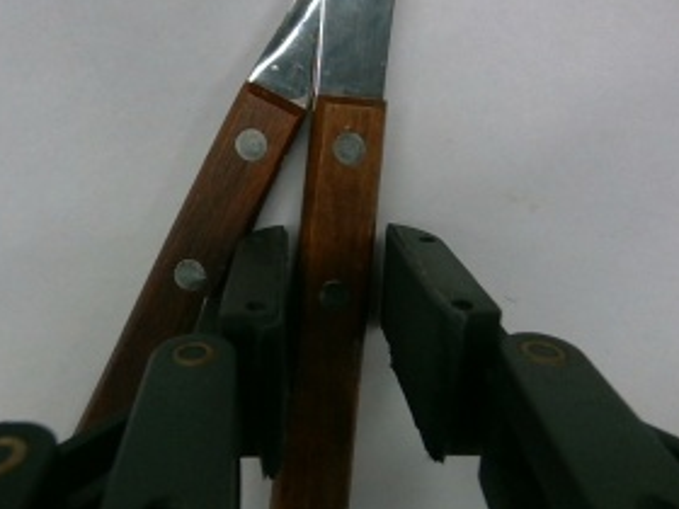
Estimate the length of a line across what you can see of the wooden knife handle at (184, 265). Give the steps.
Actual size ≈ 1.2 cm
Edge pixels: (161, 254), (217, 282)
Size in the image = √((217 - 161)² + (282 - 254)²) = 63 px
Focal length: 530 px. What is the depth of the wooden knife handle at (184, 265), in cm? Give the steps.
Depth = focal length · actual size / size in the image = 530 · 1.2 / 63 = 10.1 cm
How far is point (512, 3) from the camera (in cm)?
10.4
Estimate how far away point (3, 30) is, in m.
0.10
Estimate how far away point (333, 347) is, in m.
0.09
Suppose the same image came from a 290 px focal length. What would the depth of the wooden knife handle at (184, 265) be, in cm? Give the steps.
Depth = focal length · actual size / size in the image = 290 · 1.2 / 63 = 5.5 cm
